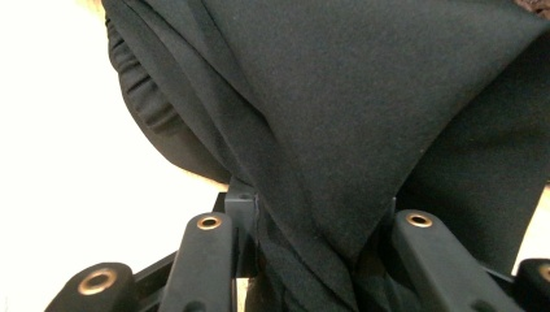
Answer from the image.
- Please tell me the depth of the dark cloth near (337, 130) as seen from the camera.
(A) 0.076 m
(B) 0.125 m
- A
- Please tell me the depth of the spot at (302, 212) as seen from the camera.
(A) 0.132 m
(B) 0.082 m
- B
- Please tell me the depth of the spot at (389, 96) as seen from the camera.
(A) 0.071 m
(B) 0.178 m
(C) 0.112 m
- A
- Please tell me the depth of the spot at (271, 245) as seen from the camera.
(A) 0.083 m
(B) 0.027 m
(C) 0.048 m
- A
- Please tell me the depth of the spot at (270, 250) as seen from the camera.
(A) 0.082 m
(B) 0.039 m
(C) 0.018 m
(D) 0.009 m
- A
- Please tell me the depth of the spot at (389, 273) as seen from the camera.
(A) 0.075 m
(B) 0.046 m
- A
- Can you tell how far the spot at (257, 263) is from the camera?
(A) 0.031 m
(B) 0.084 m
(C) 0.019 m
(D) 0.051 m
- B
